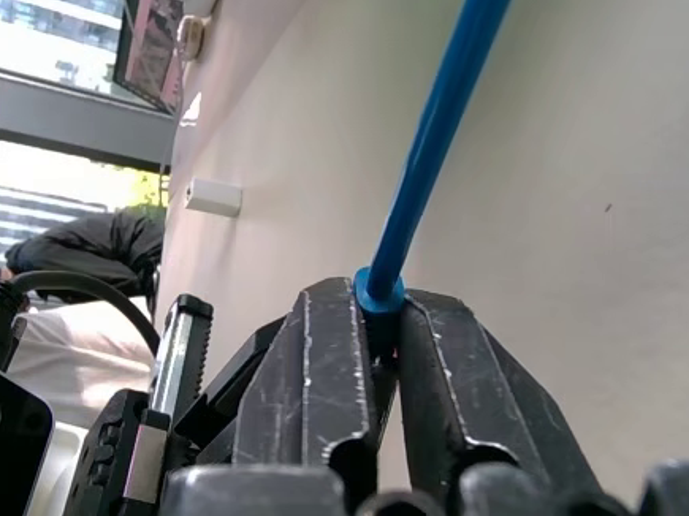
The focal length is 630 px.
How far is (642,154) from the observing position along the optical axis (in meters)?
0.135

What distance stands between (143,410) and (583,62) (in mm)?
147

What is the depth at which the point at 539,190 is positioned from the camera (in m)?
0.163

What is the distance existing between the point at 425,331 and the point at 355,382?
1.6 cm

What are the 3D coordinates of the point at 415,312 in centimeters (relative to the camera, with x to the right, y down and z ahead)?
(1.0, 0.8, 8.6)

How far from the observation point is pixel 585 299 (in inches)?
5.61

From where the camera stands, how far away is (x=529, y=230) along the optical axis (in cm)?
16.4

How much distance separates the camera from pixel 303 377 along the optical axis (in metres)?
0.069

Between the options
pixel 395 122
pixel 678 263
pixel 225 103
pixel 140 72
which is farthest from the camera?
pixel 140 72

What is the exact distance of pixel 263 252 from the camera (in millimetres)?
387

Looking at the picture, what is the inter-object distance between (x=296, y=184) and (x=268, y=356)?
0.280m

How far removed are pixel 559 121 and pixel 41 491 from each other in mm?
168

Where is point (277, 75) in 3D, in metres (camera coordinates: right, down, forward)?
(-0.045, -0.122, 0.422)

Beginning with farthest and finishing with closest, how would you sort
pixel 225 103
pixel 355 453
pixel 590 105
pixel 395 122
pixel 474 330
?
pixel 225 103 → pixel 395 122 → pixel 590 105 → pixel 474 330 → pixel 355 453

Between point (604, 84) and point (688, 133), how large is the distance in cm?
2.9

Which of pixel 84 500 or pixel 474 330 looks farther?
pixel 84 500

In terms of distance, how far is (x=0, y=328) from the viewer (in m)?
0.188

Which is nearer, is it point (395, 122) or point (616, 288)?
point (616, 288)

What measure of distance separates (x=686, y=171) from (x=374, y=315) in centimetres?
7.6

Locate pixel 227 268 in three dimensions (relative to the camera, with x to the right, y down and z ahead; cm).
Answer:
(-8.9, 0.8, 47.2)

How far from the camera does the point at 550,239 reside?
0.513 ft

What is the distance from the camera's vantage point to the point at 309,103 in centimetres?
35.0

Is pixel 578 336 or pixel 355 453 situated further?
pixel 578 336
